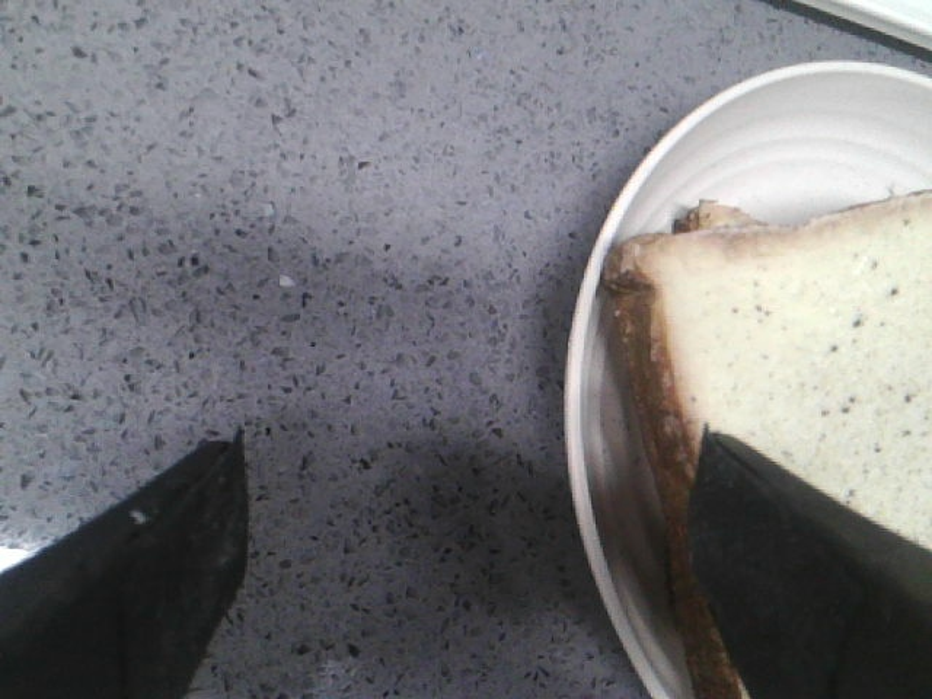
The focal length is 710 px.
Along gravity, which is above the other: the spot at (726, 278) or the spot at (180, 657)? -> spot at (180, 657)
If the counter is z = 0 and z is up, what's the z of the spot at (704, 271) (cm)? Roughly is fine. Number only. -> 4
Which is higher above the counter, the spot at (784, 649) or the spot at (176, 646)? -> spot at (784, 649)
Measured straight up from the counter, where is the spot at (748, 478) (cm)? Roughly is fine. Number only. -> 9
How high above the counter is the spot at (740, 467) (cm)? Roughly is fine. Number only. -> 9
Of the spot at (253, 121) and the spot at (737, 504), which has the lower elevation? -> spot at (253, 121)
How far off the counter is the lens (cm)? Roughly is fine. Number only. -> 17
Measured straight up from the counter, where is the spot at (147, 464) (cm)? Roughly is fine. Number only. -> 0
